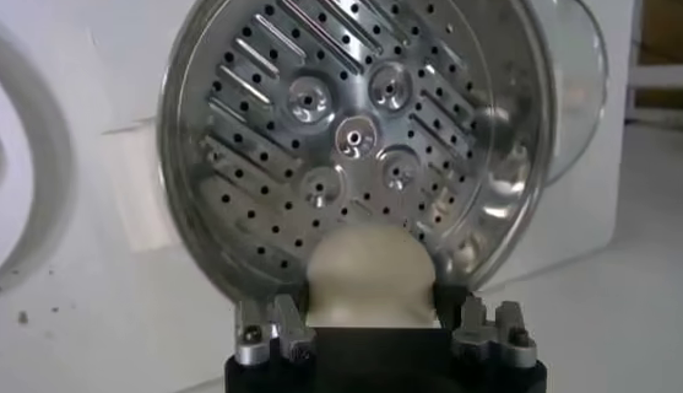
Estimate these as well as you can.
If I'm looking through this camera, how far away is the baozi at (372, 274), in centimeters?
Maybe 22.6 cm.
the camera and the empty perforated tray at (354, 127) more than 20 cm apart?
yes
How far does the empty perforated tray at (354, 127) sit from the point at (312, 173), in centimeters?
That's roughly 5.3 cm.
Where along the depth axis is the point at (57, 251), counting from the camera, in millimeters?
The depth is 431 mm.
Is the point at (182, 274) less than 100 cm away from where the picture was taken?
yes
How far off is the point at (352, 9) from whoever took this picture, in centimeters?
Depth: 31.6 cm.
